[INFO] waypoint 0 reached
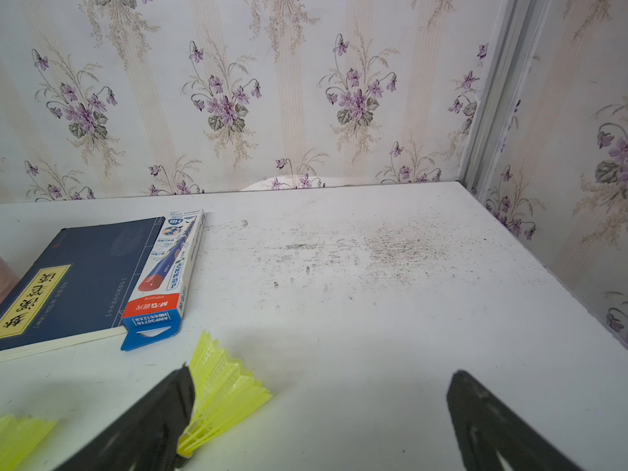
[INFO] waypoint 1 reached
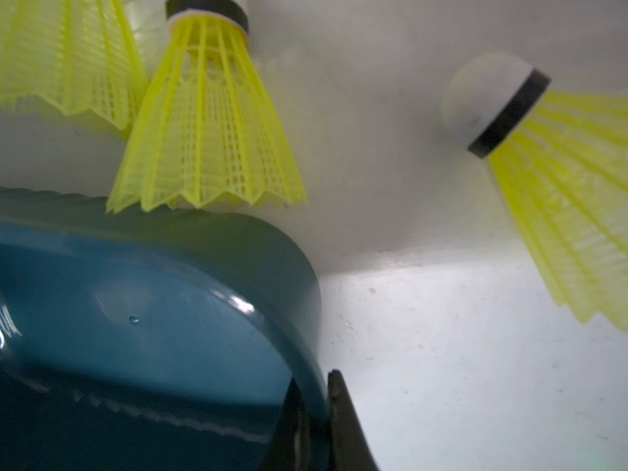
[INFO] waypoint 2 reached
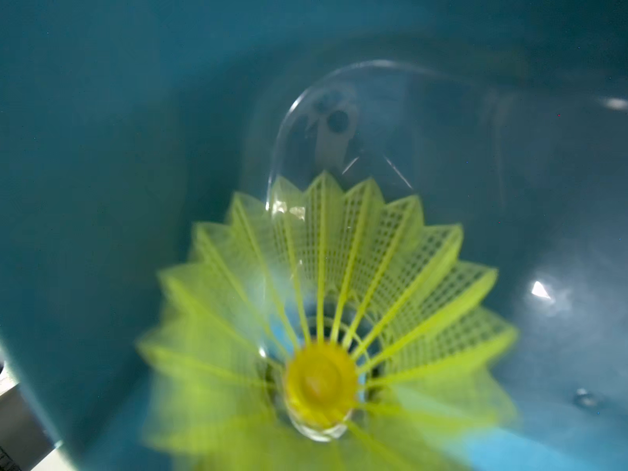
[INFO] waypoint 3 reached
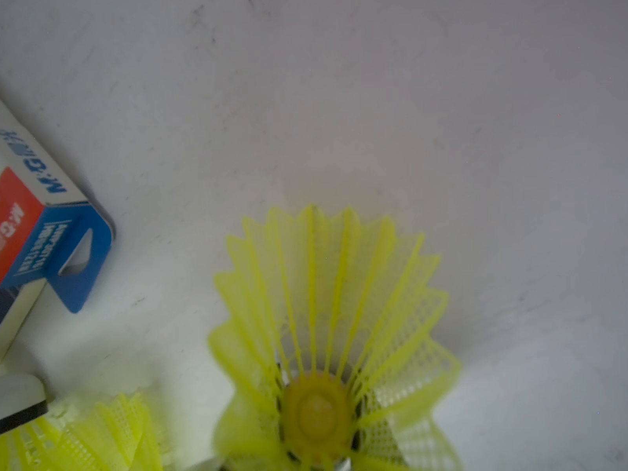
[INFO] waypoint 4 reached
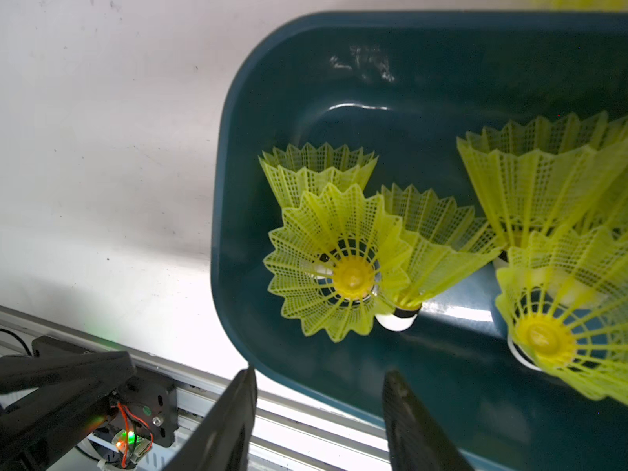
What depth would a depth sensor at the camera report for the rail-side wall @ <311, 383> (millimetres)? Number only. 140
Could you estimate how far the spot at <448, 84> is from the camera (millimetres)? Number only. 134
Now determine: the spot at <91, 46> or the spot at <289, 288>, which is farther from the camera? spot at <91, 46>
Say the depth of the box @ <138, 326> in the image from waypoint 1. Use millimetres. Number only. 154
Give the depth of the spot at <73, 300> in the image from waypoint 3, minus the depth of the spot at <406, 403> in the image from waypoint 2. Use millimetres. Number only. 22
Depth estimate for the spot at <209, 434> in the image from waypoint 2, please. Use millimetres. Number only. 80
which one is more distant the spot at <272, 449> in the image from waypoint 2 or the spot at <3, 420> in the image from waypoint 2 spot at <3, 420> in the image from waypoint 2
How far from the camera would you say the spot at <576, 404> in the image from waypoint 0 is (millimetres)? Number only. 190
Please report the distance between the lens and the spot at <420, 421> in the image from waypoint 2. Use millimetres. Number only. 84
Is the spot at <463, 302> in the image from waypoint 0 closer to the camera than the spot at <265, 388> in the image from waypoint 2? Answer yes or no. No
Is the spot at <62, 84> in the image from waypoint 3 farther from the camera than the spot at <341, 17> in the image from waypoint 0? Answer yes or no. No
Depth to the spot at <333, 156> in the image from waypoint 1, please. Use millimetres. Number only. 111
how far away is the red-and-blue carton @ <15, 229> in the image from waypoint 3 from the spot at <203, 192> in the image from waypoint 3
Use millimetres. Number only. 67
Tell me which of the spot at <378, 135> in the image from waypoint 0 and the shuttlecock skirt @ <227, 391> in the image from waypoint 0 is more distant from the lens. spot at <378, 135> in the image from waypoint 0
